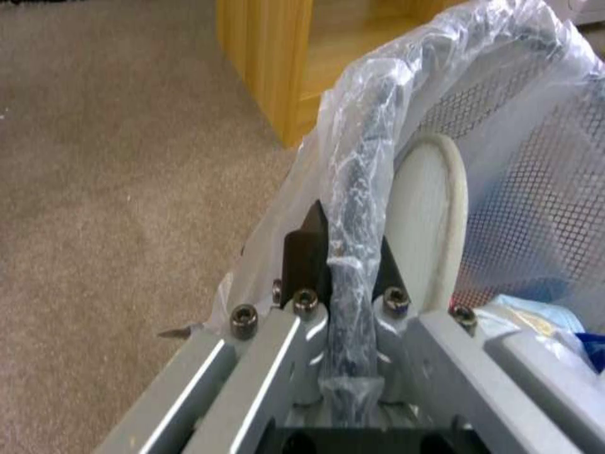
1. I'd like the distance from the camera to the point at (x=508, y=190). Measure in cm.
Estimated at 19.2 cm.
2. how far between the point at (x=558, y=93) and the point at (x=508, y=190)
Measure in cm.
About 5.2 cm, straight-line.
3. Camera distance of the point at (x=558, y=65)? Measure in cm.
About 14.2 cm from the camera.
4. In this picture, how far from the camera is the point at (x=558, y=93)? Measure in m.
It's about 0.151 m away.
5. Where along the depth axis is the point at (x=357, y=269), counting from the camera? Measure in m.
That's 0.101 m.
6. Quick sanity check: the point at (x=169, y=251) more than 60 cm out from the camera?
no
